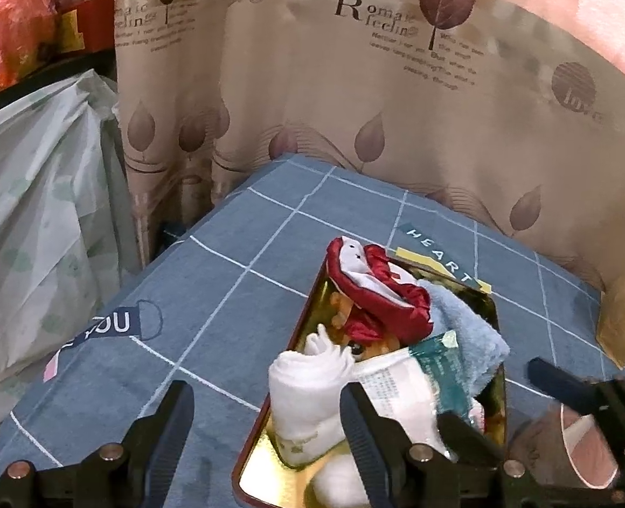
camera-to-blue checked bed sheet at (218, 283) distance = 30.8 cm
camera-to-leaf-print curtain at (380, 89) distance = 44.8 cm
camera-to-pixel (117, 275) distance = 69.6 cm
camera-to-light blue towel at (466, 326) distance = 24.5 cm
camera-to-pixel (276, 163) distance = 52.5 cm
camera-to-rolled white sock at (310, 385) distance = 16.9 cm
